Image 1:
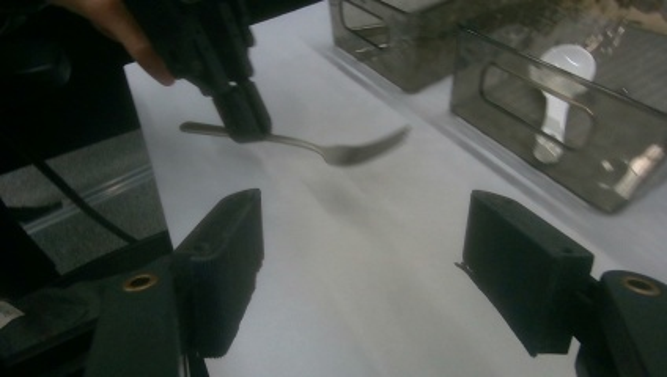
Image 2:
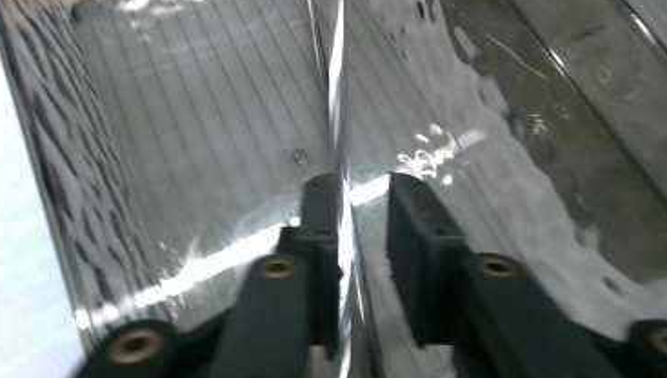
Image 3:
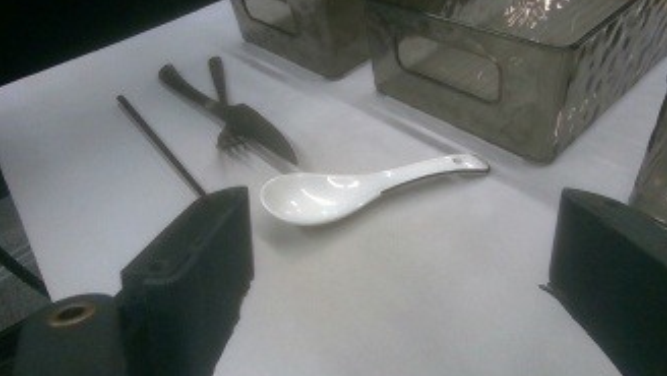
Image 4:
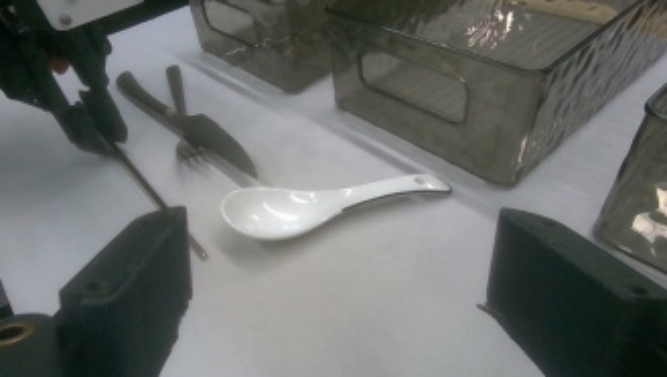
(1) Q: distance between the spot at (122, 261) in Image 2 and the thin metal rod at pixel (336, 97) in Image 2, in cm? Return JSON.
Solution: {"answer_cm": 12.1}
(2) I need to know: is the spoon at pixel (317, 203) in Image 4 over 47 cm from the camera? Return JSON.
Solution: {"answer": false}
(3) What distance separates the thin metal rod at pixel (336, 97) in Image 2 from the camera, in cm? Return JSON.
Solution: {"answer_cm": 19.7}
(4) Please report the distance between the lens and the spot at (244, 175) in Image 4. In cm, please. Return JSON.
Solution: {"answer_cm": 29.7}
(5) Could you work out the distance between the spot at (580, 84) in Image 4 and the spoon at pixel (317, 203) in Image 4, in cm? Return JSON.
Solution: {"answer_cm": 16.5}
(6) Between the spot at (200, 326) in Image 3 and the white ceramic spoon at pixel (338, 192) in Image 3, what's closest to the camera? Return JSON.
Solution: {"answer": "spot at (200, 326) in Image 3"}
